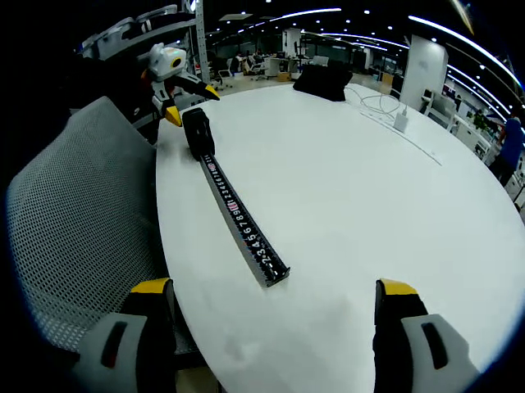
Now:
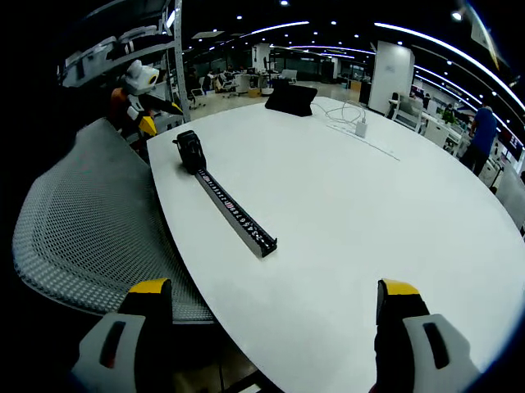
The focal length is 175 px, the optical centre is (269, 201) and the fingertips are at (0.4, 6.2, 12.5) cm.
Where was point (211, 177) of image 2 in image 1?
[217, 165]
